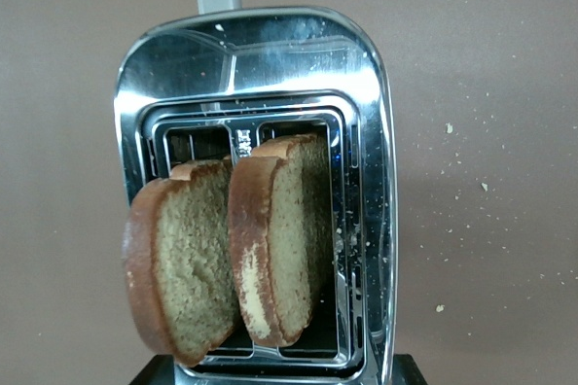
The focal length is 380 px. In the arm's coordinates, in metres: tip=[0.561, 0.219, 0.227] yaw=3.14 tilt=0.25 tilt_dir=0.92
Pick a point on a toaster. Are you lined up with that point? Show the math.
Toaster: at (214, 85)
Where the gripper would land: (295, 328)
Offset right in the image ≈ -0.043 m
Offset up in the image ≈ 0.119 m
Image right, in the arm's axes = (cos(yaw), sin(yaw)) = (cos(3.14), sin(3.14)) = (-1.000, 0.002)
Image up, in the arm's axes = (-sin(yaw), cos(yaw)) = (-0.002, -1.000)
Move = offset right × image right + offset up × image up = -0.043 × (-1.000, 0.002) + 0.119 × (-0.002, -1.000) = (0.043, -0.119) m
Goal = tip + move = (0.561, 0.219) + (0.043, -0.119) = (0.604, 0.100) m
Length of the move = √(0.043² + (-0.119)²) = 0.127 m
Lined up (within 0.02 m)? 0.127 ≥ 0.02, so no
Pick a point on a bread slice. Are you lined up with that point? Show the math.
Bread slice: at (279, 192)
Where the gripper would land: (295, 328)
Offset right in the image ≈ -0.006 m
Offset up in the image ≈ 0.070 m
Image right, in the arm's axes = (cos(yaw), sin(yaw)) = (cos(3.14), sin(3.14)) = (-1.000, 0.002)
Image up, in the arm's axes = (-sin(yaw), cos(yaw)) = (-0.002, -1.000)
Move = offset right × image right + offset up × image up = -0.006 × (-1.000, 0.002) + 0.070 × (-0.002, -1.000) = (0.006, -0.070) m
Goal = tip + move = (0.561, 0.219) + (0.006, -0.070) = (0.567, 0.149) m
Length of the move = √(0.006² + (-0.070)²) = 0.070 m
Lined up (within 0.02 m)? 0.070 ≥ 0.02, so no
